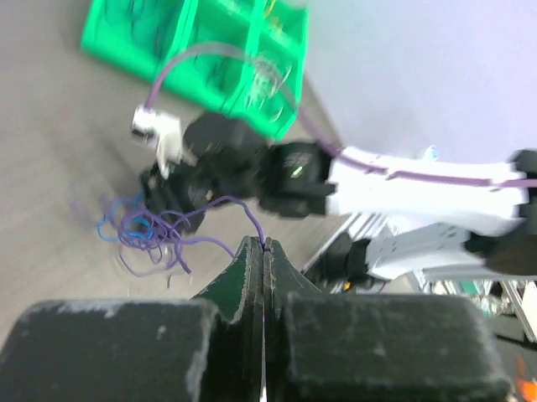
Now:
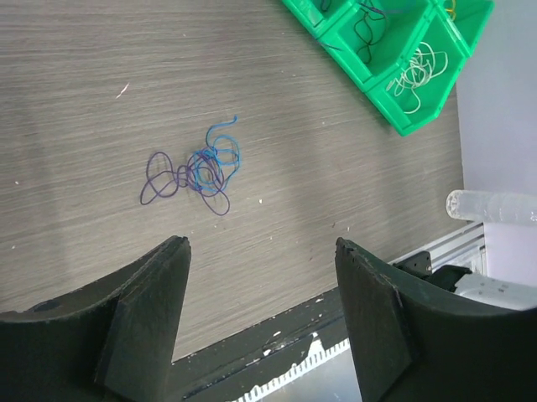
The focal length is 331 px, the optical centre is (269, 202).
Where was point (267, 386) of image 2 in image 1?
out of view
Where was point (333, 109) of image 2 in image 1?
hidden
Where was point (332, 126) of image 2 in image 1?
hidden
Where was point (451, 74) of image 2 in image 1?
[295, 75]
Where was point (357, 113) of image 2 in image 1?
hidden
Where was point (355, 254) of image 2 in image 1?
on the gripper
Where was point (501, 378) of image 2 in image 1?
on the gripper
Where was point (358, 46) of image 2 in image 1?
[205, 77]
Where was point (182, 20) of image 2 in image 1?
[11, 109]
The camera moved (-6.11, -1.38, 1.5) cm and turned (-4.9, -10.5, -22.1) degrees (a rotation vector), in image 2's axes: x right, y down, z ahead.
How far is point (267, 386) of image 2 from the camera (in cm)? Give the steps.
Same point in image 1: out of view, so can't triangulate
Depth ≈ 53.7 cm
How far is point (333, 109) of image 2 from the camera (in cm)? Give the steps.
Same point in image 1: hidden, so can't triangulate
Depth ≈ 56.0 cm
